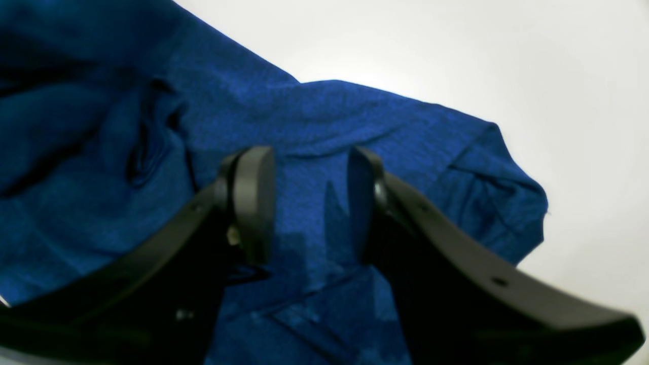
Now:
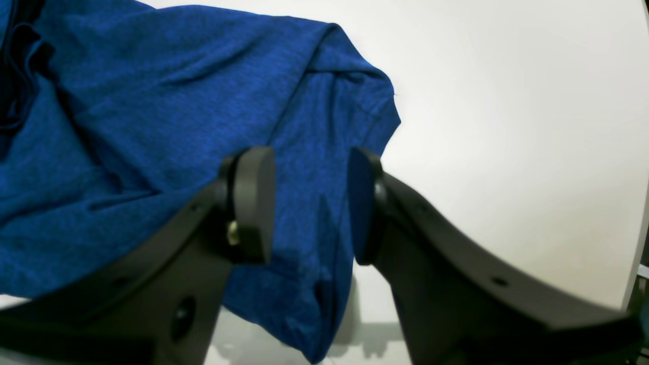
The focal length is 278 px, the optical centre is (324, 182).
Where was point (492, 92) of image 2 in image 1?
out of view
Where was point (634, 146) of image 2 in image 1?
out of view
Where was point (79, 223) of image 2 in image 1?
hidden
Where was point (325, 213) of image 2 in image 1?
hidden
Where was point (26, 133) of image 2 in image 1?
[148, 190]
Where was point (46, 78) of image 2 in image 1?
[178, 137]
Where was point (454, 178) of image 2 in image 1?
hidden
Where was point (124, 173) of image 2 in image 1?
hidden
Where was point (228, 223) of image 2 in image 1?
on the gripper
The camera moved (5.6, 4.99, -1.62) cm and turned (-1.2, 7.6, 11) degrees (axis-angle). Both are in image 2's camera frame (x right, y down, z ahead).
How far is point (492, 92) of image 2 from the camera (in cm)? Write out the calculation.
Same point in image 1: out of view, so can't triangulate
Depth ~ 20.8 cm
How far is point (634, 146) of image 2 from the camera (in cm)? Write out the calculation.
Same point in image 1: out of view, so can't triangulate
Depth ~ 23.1 cm
